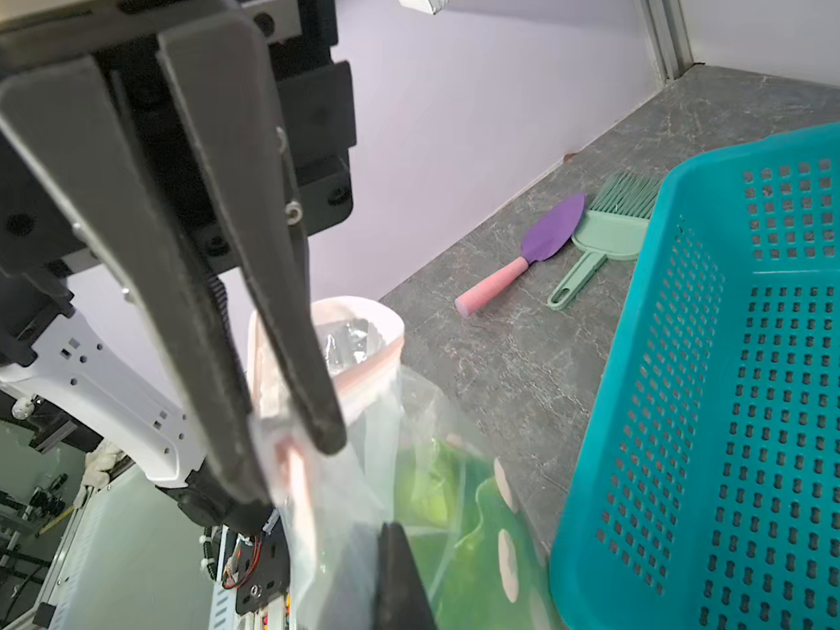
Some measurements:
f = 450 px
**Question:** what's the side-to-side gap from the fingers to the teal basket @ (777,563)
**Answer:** 24.4 cm to the right

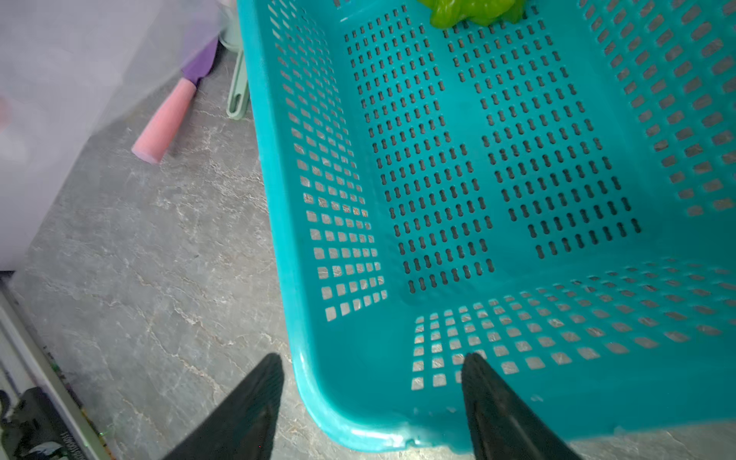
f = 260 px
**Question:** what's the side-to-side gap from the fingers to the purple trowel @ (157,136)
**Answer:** 24.2 cm to the left

